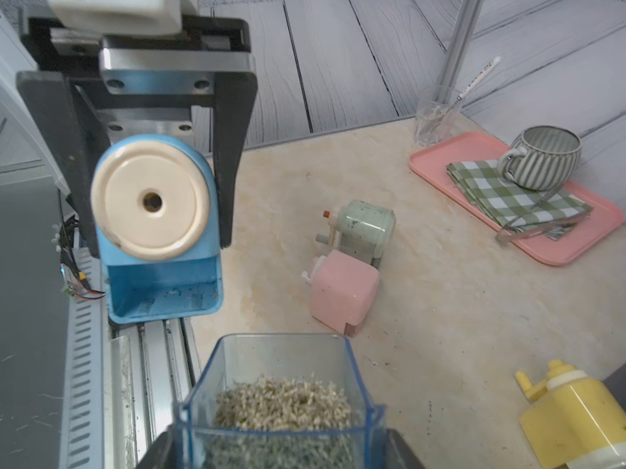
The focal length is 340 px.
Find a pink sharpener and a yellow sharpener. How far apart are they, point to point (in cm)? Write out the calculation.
Pink sharpener: pixel (344, 281), depth ≈ 36.6 cm
Yellow sharpener: pixel (582, 434), depth ≈ 27.5 cm
Difference in the image plane ≈ 20.8 cm
Depth difference = 36.6 - 27.5 = 9.1 cm
Total distance = sqrt(difference in the image plane^2 + depth difference^2) = sqrt(20.8^2 + 9.1^2) = 22.7 cm
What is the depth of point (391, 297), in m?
0.441
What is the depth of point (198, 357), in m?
0.386
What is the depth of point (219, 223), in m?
0.172
